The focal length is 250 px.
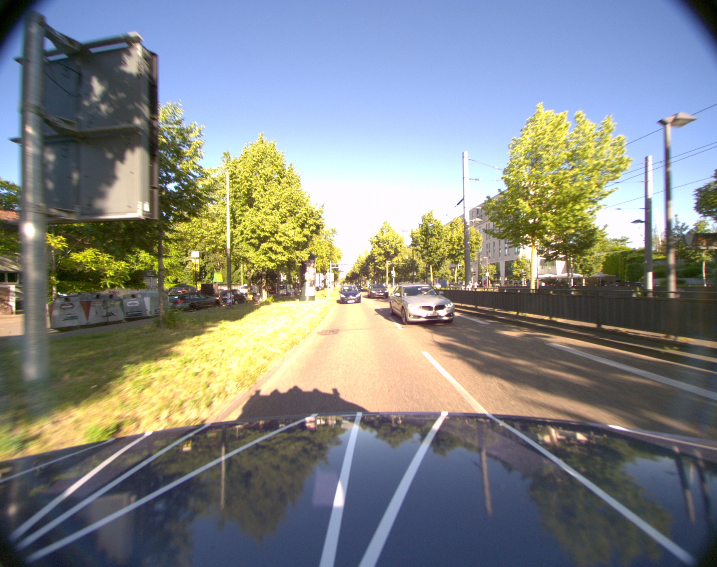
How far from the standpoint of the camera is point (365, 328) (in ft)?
32.3

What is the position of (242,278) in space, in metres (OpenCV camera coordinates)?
(-26.60, -1.65, 57.02)

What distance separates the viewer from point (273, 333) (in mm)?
7955

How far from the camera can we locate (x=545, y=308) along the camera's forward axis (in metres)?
7.96

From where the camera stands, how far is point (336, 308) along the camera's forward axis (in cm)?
1830

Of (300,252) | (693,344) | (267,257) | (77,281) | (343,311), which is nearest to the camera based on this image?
(693,344)

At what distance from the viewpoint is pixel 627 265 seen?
40.7 metres

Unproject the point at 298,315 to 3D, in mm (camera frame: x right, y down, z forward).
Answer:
(-2943, 1418, 12167)

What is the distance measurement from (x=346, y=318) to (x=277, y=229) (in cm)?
749

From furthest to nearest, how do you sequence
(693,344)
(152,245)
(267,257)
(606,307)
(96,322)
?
(267,257) > (96,322) > (152,245) > (606,307) > (693,344)

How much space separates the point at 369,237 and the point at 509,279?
45955 millimetres

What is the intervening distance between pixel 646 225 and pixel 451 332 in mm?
16350

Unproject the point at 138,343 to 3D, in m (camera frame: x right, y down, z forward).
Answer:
(-5.71, 1.48, 6.49)

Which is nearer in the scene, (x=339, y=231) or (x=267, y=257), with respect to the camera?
(x=267, y=257)

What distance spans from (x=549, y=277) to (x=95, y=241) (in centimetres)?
6568

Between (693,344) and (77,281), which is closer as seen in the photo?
(693,344)

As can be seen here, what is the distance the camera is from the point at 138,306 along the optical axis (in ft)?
41.9

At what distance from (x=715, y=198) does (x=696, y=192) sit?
4.03 feet

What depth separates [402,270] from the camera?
7249 cm

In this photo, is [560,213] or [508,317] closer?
[560,213]

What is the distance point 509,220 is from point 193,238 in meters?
26.7

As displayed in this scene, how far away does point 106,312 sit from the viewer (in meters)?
10.7

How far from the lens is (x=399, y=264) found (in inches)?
2818
